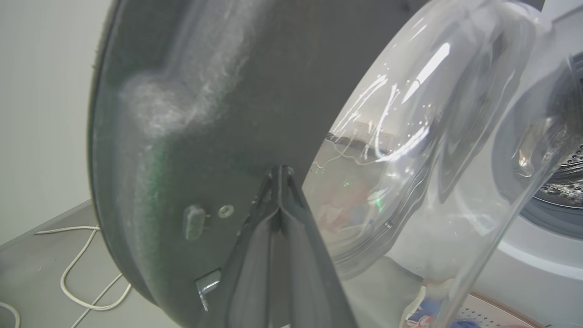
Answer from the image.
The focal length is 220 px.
Estimate the distance from the camera to pixel (103, 296). Answer: It's roughly 53.5 centimeters from the lens.
I'm checking: pixel (113, 303) further than 29 centimeters from the camera? Answer: yes
camera to pixel (532, 212) distance pls Answer: Its depth is about 39.0 centimeters.
Who's farther from the camera here, pixel (523, 242) or pixel (67, 295)? Answer: Pixel (67, 295), by depth.
Is distance camera to pixel (516, 299) smaller than 35 centimeters? Answer: no
What depth does the camera see pixel (508, 296) at? Answer: 46.2 centimeters from the camera.
need distance pixel (523, 242) to pixel (532, 212) Answer: That's roughly 7.1 centimeters.
